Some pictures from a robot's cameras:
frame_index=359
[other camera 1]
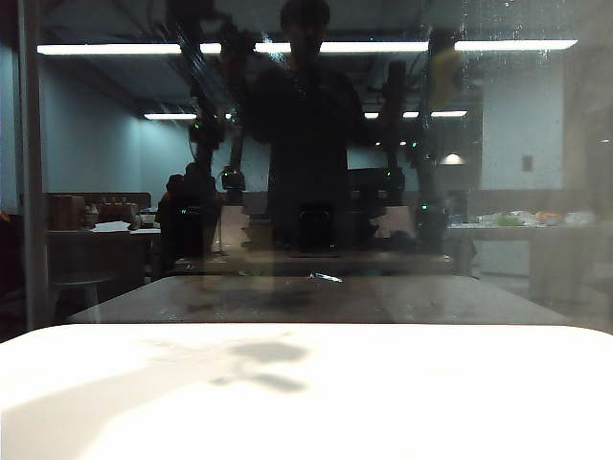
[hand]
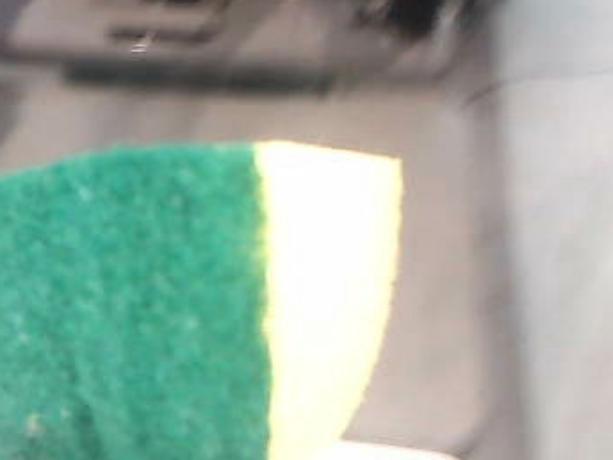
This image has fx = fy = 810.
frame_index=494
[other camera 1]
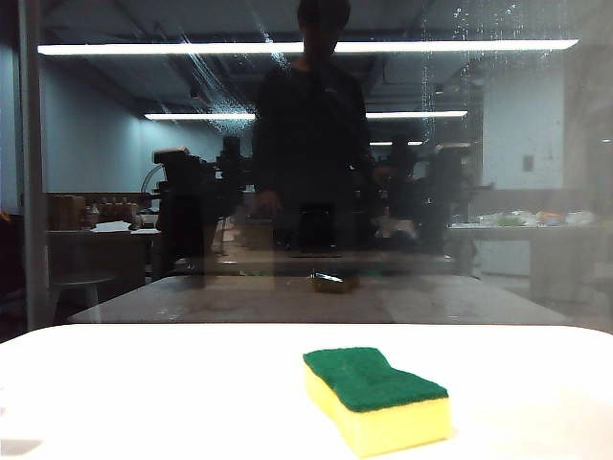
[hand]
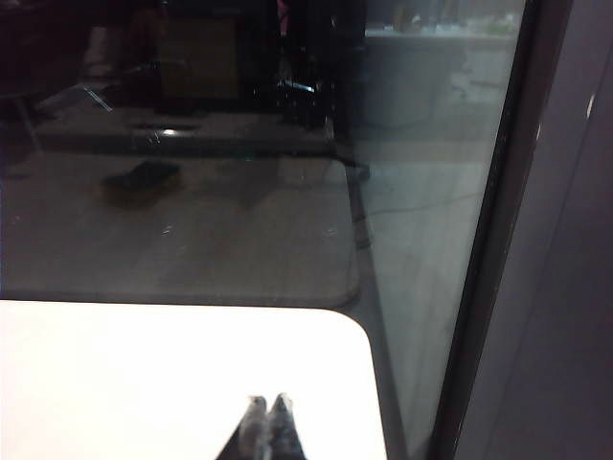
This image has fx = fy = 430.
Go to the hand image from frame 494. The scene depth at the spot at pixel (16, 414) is 321 mm.
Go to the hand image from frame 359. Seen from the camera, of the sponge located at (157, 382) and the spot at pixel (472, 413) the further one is the spot at pixel (472, 413).
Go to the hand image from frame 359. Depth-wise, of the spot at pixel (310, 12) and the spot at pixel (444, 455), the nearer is the spot at pixel (444, 455).
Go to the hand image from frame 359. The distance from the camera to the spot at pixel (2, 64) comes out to 976 mm.
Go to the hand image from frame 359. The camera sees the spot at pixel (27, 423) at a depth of 87 mm.
